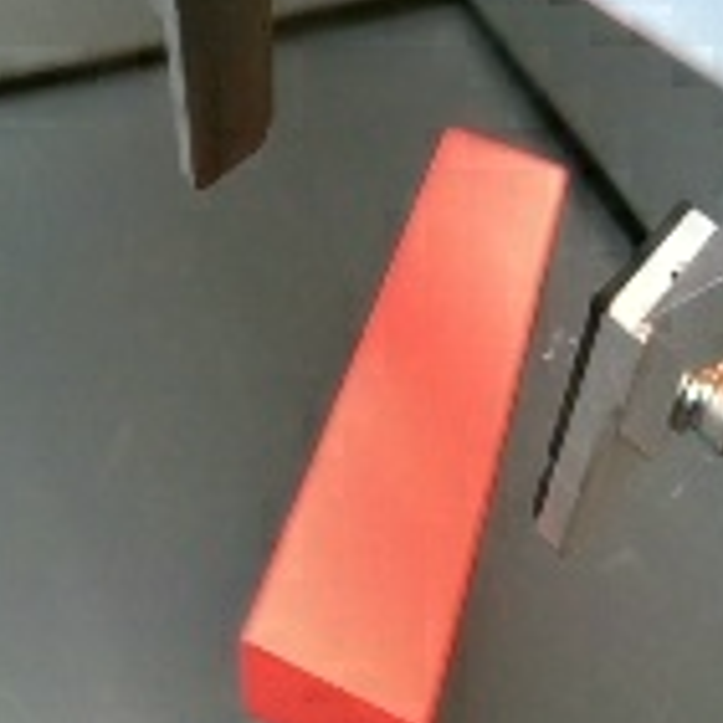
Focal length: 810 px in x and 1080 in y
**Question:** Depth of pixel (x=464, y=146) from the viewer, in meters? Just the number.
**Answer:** 0.257

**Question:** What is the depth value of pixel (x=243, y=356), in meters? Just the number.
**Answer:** 0.236

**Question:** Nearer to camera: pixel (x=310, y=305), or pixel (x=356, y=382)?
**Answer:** pixel (x=356, y=382)

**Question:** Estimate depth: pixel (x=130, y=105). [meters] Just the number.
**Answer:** 0.299

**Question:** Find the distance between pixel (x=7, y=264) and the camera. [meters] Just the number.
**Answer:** 0.248

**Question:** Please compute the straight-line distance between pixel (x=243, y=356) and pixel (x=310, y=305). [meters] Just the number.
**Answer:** 0.026

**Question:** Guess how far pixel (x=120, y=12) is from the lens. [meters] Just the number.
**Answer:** 0.302

